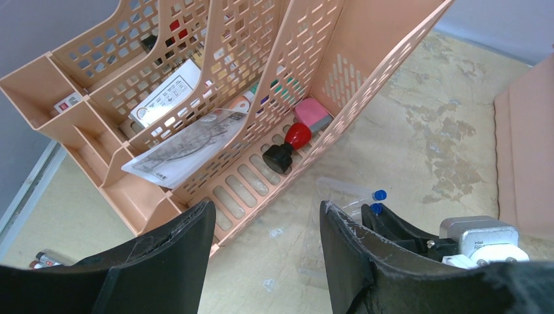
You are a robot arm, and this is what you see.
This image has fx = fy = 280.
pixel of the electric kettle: not in view
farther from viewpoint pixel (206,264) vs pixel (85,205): pixel (85,205)
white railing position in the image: not in this picture
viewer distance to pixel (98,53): 40 centimetres
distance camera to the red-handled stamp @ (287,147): 41 centimetres
